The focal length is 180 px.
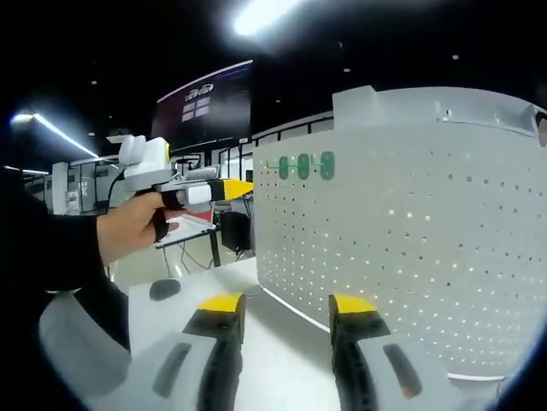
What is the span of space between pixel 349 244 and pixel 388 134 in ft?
0.548

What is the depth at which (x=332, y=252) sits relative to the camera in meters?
0.282

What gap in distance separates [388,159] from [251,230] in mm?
2544

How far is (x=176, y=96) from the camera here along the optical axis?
62.0cm

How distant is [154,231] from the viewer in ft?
0.678

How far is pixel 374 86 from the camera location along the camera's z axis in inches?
80.51

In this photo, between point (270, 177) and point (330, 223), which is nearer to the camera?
point (330, 223)

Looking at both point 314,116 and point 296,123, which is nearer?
point 314,116

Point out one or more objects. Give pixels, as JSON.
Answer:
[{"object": "white tabletop", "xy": [248, 291]}]

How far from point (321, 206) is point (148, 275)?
2.461 meters

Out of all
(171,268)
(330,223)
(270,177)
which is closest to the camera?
(330,223)

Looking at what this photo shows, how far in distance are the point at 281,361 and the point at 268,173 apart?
1.223ft

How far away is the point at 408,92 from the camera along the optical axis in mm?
1761

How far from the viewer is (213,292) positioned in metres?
0.433

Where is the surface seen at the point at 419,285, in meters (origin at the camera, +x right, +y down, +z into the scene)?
(0.177, 0.099, 0.173)

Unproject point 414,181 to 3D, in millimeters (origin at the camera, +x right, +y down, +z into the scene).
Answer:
(156, -35, 175)

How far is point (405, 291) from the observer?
188 millimetres

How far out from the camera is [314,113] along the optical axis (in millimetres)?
3452
